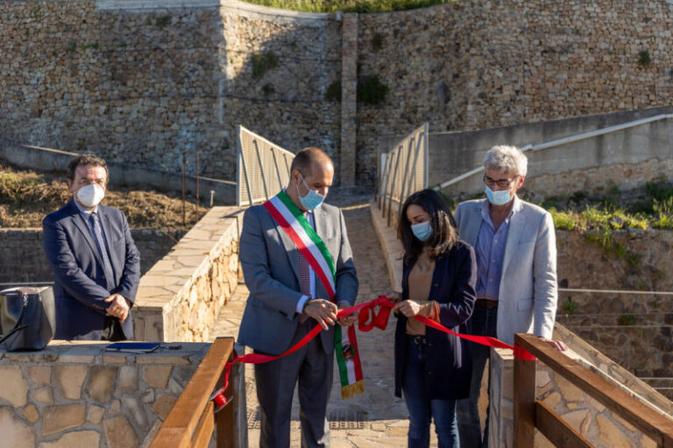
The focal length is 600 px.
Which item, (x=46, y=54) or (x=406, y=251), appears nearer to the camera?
(x=406, y=251)

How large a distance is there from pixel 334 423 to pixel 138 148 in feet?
61.4

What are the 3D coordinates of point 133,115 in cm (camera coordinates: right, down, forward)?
(-717, -382, 2106)

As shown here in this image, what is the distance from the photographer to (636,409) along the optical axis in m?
2.02

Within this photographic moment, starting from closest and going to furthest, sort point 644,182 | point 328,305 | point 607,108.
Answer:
1. point 328,305
2. point 644,182
3. point 607,108

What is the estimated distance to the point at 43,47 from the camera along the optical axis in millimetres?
21672

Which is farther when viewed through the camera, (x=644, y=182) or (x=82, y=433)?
(x=644, y=182)

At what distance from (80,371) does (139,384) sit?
0.31 m

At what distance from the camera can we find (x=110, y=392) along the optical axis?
307 cm

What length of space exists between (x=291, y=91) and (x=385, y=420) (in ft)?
61.5

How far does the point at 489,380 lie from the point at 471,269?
646mm

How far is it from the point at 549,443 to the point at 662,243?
7.69 metres

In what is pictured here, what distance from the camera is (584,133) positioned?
36.7 ft

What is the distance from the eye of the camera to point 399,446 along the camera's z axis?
374 cm

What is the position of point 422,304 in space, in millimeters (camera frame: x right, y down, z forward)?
(403, 378, 2783)

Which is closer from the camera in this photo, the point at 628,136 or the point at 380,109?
the point at 628,136

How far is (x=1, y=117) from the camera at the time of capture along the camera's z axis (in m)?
22.0

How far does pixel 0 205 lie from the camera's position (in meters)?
16.2

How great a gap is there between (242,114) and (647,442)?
1932cm

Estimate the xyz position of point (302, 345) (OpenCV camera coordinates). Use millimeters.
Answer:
(-160, 575, 2822)

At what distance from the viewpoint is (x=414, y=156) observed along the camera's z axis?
27.4ft

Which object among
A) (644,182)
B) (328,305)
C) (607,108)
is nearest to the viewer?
(328,305)

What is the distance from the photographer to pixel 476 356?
3096mm
